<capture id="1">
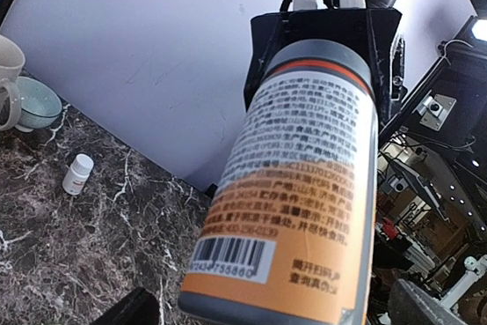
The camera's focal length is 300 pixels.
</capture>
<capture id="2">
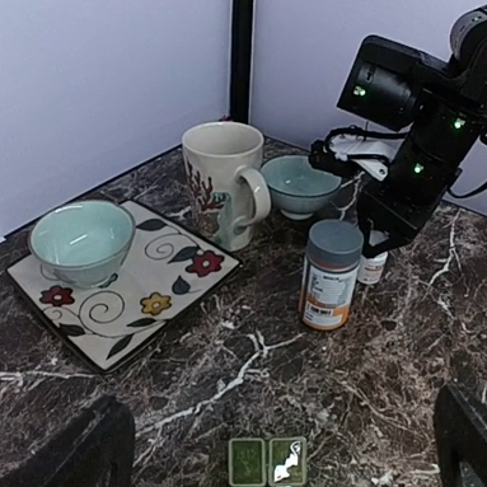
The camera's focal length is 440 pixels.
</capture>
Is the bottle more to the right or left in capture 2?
Right
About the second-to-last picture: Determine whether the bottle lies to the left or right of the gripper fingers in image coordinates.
Left
